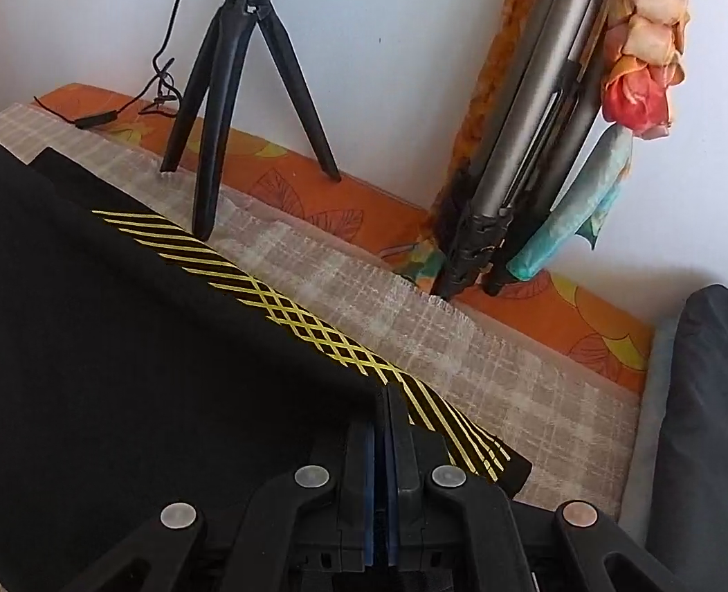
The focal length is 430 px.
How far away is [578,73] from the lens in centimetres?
17.9

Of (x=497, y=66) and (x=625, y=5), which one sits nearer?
(x=625, y=5)

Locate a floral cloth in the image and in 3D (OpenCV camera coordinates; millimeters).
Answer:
(651, 3), at (128, -129, 123)

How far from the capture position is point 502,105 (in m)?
0.23

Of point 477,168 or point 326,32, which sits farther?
point 326,32

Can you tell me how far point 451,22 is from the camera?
23.8cm

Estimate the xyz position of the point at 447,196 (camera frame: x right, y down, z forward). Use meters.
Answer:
(0.057, -0.067, 0.280)

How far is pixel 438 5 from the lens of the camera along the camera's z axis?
0.23 m

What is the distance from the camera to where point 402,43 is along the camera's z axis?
26.5 centimetres

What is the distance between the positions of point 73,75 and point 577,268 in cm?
73.8

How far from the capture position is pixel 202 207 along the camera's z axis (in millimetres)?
275

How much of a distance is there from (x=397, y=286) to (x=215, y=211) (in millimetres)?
138

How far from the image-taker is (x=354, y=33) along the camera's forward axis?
0.28m

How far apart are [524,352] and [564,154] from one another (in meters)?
0.12

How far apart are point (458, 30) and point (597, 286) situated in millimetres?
223

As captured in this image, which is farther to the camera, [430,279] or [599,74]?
[430,279]

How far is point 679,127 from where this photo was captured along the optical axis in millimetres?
203

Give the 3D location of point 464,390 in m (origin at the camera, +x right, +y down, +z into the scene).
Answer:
(0.057, 0.054, 0.236)
